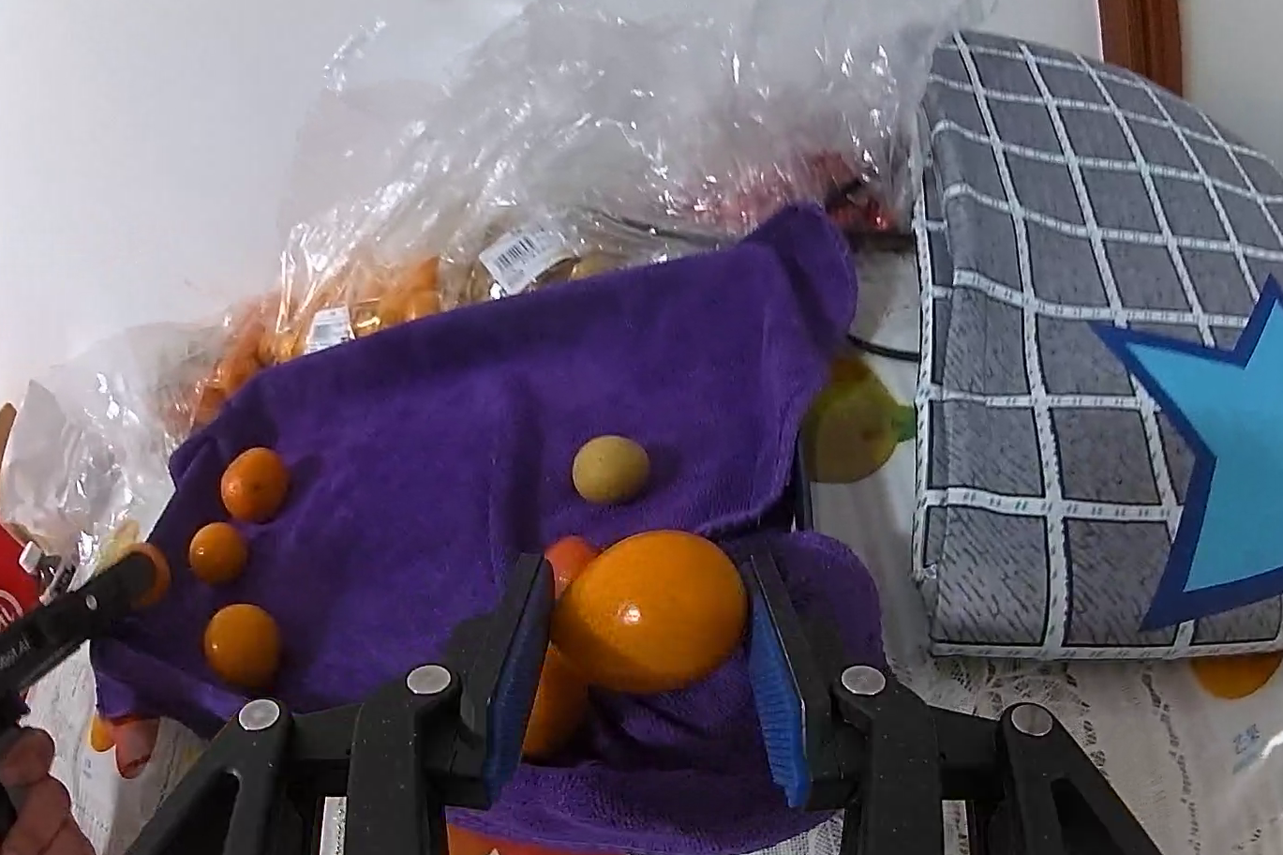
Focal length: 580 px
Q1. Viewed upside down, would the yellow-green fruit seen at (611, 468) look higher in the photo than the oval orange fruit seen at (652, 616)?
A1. no

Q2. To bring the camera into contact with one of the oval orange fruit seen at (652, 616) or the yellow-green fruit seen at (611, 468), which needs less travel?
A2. the oval orange fruit

